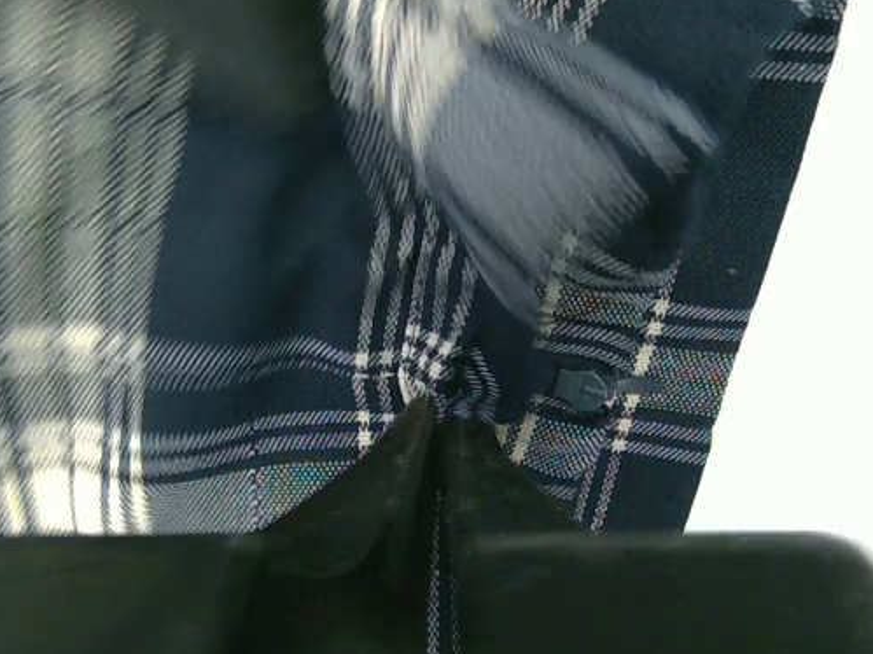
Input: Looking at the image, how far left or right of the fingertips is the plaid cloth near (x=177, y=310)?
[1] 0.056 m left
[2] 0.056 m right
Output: 1
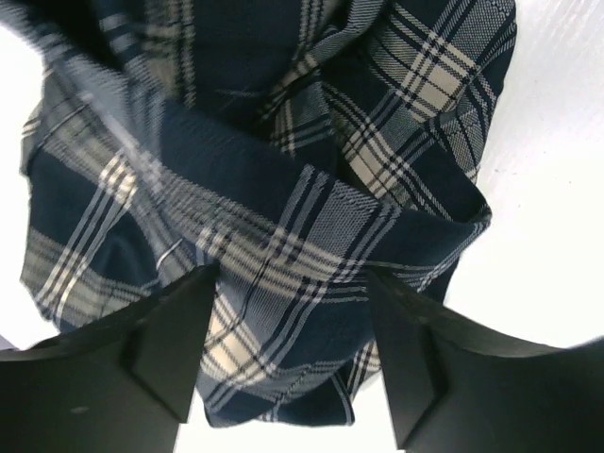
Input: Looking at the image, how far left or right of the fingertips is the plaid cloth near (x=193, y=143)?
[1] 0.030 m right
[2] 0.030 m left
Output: 2
